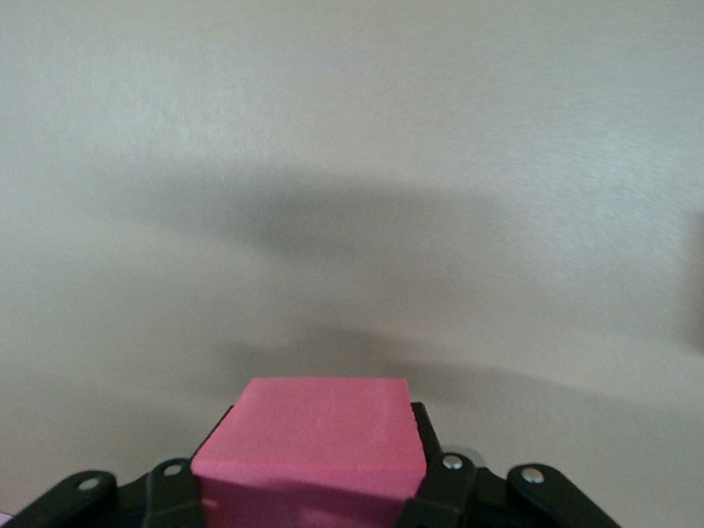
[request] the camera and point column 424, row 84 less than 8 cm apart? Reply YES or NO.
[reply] NO
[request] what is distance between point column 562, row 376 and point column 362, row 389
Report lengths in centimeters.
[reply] approx. 11 cm
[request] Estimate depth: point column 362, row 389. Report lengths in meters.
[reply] approx. 0.15 m
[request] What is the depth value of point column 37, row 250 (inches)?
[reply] approx. 10 in
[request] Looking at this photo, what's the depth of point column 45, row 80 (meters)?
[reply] approx. 0.25 m
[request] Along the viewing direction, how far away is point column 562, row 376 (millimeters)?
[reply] approx. 201 mm
